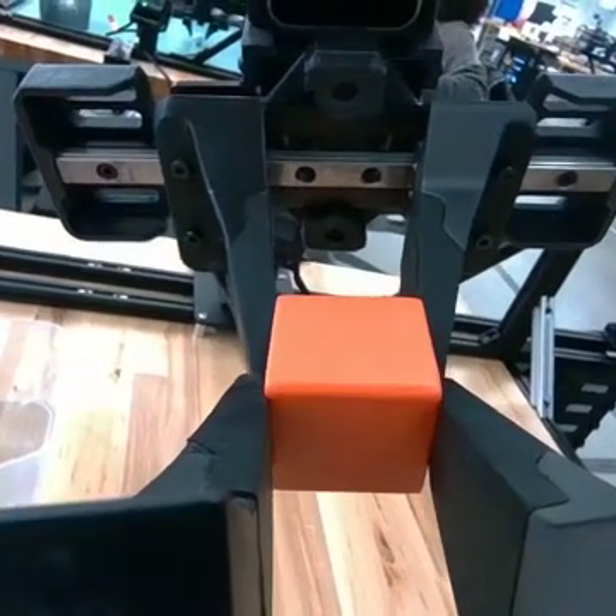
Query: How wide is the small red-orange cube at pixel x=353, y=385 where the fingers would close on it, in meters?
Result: 0.031 m
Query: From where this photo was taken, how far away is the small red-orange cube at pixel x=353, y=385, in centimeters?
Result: 9.7 cm
